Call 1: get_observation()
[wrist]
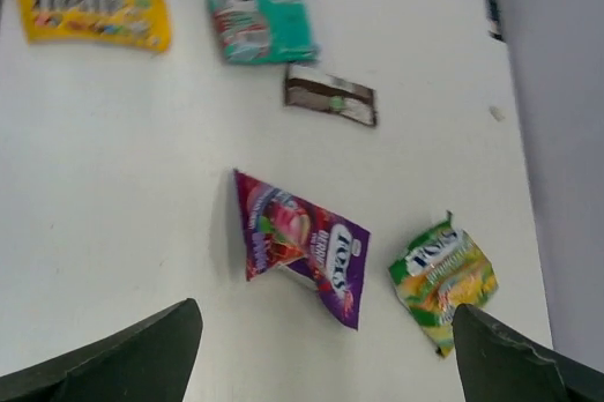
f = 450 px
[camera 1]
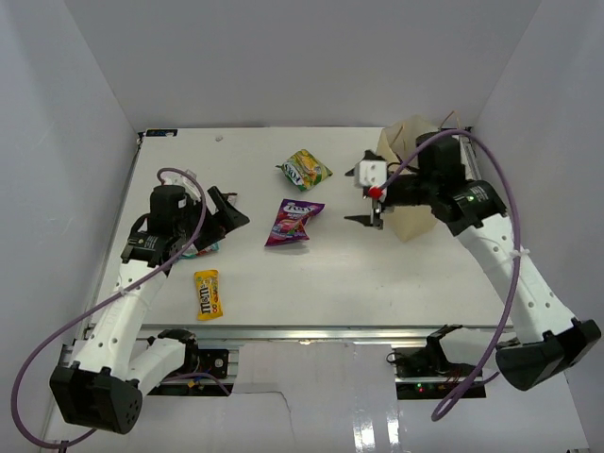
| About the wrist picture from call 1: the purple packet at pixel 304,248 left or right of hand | Left. |
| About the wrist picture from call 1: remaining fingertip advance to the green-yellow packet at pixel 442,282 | 25 cm. |
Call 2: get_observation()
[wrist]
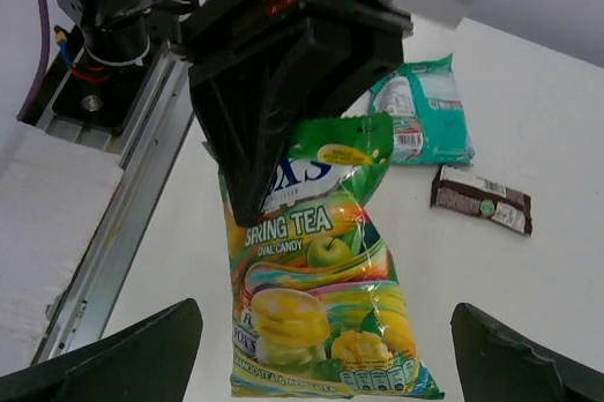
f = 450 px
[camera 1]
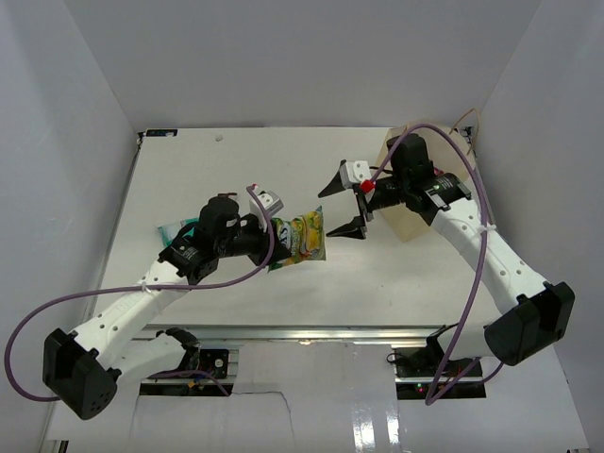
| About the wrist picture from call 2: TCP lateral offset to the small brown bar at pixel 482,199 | Right: 17 cm. |
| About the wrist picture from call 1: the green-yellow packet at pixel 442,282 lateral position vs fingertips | Right: 12 cm. |
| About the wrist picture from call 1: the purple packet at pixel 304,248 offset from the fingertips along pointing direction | 22 cm. |
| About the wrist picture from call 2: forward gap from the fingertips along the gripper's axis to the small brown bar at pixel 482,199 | 31 cm. |
